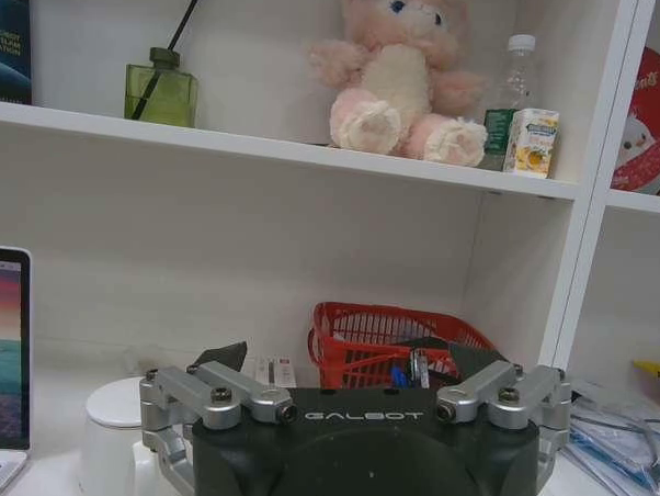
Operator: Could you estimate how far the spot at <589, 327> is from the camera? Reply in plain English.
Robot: The distance from the camera to the spot at <589, 327> comes out to 0.738 m.
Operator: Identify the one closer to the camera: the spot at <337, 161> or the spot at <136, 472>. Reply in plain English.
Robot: The nearer to the camera, of the spot at <337, 161> and the spot at <136, 472>, is the spot at <136, 472>.
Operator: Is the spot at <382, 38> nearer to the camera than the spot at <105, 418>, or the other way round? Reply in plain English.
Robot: The nearer to the camera, of the spot at <105, 418> and the spot at <382, 38>, is the spot at <105, 418>.
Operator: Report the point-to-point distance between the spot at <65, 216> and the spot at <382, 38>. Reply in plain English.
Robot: A string stretched from the spot at <65, 216> to the spot at <382, 38> would measure 0.521 m.
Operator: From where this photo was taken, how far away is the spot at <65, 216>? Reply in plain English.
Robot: The spot at <65, 216> has a depth from the camera of 0.637 m.
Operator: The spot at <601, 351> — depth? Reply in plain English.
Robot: The z-distance from the camera to the spot at <601, 351> is 0.748 m.
